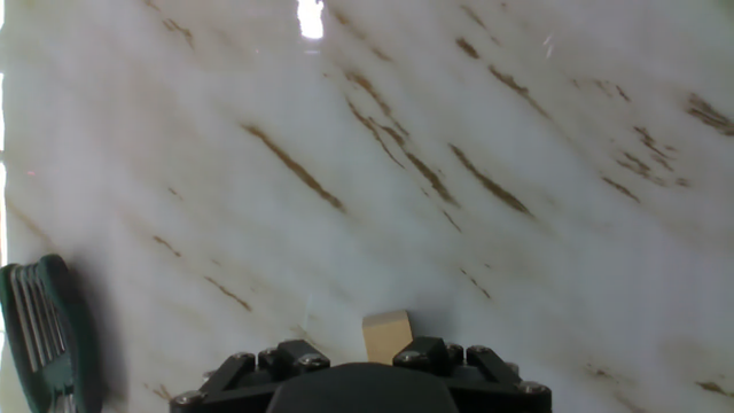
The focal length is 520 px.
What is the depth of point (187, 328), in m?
0.351
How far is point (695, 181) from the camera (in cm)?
34.7
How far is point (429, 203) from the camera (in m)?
0.349
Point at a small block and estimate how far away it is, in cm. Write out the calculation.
Pixel: (385, 327)
Edge pixels: (365, 343), (411, 334)
Span in pixels = √((411 − 365)² + (343 − 334)²) = 47 px
Actual span ≈ 2.9 cm
Depth = focal length × actual span ÷ span in pixels = 520 × 2.9 ÷ 47 = 32.1 cm
